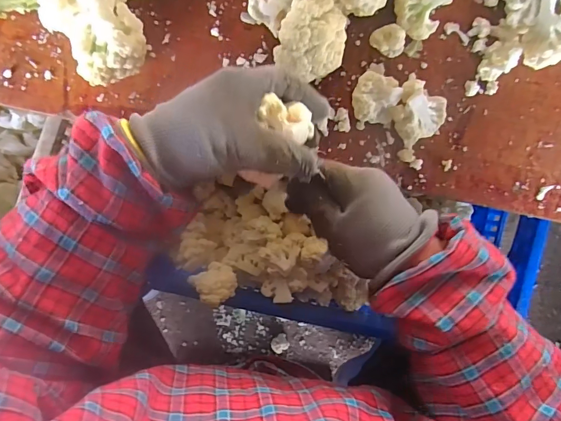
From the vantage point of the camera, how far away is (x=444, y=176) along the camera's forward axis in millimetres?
419

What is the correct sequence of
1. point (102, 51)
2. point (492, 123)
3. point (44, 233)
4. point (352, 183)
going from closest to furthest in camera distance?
point (44, 233)
point (352, 183)
point (102, 51)
point (492, 123)

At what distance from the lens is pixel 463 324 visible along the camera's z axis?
0.25m

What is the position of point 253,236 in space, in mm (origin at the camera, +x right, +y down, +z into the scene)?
(-32, 32, 489)

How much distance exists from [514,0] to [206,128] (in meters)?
0.34

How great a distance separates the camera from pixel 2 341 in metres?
0.23

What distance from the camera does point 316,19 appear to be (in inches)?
13.81

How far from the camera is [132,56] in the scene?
1.212 feet

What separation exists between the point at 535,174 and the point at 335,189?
0.27m

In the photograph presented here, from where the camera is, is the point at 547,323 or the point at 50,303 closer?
the point at 50,303

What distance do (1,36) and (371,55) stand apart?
0.37 metres

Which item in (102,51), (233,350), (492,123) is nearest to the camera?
(102,51)

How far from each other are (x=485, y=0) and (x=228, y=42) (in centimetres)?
26.8

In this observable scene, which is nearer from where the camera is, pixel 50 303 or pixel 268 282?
pixel 50 303

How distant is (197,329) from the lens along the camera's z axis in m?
0.77

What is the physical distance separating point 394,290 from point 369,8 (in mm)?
270

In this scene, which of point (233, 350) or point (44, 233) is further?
point (233, 350)

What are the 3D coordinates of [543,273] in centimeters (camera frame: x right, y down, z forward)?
(55.8, 13.4, 83.6)

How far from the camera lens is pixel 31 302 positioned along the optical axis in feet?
0.79

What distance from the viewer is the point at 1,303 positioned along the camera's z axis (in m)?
0.24

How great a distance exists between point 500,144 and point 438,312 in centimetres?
25.0

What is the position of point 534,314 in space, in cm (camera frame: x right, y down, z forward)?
(55.3, 22.7, 85.6)

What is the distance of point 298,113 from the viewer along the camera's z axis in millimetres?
283
